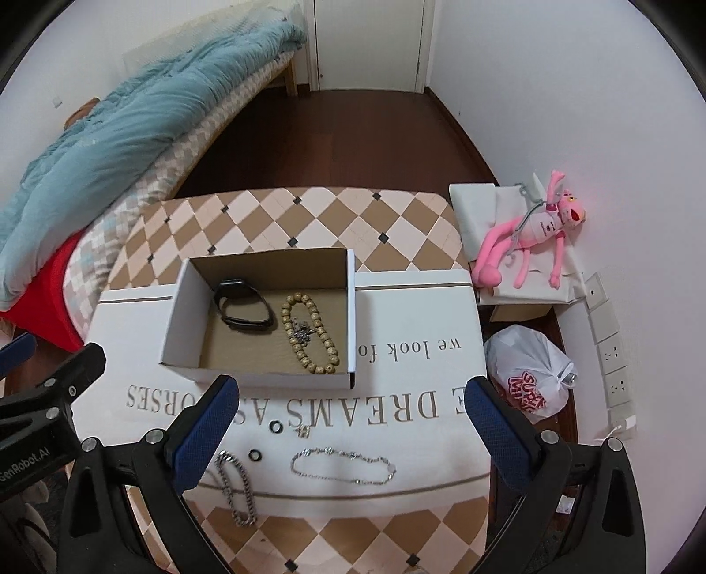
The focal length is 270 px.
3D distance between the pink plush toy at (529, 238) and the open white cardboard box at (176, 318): 81 cm.
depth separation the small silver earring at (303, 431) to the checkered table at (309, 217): 13 cm.
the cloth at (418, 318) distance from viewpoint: 30 cm.
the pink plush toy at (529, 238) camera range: 63 cm.
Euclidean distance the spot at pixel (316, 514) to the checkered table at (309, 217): 37 cm.
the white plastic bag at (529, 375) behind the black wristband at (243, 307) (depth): 23 cm.
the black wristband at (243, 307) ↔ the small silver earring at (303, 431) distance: 15 cm.
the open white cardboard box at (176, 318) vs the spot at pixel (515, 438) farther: The open white cardboard box at (176, 318).
